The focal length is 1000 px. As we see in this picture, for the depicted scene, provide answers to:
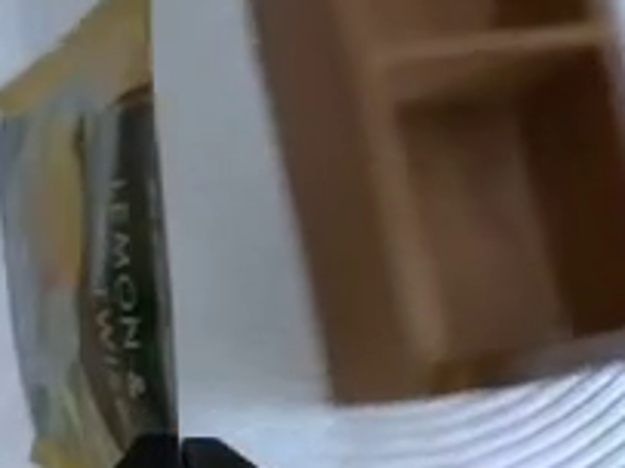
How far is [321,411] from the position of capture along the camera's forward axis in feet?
0.905

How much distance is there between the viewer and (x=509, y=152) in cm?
30.8

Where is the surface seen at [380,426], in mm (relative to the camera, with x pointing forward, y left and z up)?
(282, -17, -53)

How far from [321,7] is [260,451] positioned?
11.4cm

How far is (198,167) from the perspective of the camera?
0.906 feet

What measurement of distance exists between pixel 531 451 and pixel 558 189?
7.4cm

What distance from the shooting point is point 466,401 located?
0.295 meters

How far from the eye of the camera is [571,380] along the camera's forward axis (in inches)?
12.25

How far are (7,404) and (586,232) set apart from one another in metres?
0.161

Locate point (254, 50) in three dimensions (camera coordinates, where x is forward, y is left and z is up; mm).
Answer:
(289, 18, 51)

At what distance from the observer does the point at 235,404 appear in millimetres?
266

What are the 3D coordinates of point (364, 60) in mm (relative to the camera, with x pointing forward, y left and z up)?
(248, -11, 40)

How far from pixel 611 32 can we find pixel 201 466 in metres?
0.213

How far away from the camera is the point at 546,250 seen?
305 millimetres

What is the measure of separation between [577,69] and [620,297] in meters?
0.061

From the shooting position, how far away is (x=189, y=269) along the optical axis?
26.9cm

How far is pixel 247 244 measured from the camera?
0.277 meters

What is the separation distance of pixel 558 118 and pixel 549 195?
0.072ft
